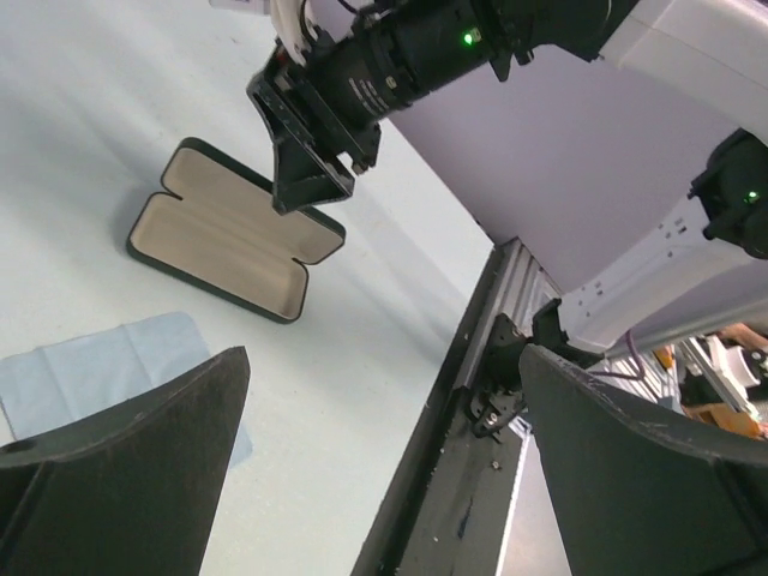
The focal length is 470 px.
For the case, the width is 11.2 centimeters.
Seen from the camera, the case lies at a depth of 44.3 centimeters.
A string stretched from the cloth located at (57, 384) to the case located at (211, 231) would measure 18.6 centimeters.
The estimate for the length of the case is 16.2 centimeters.
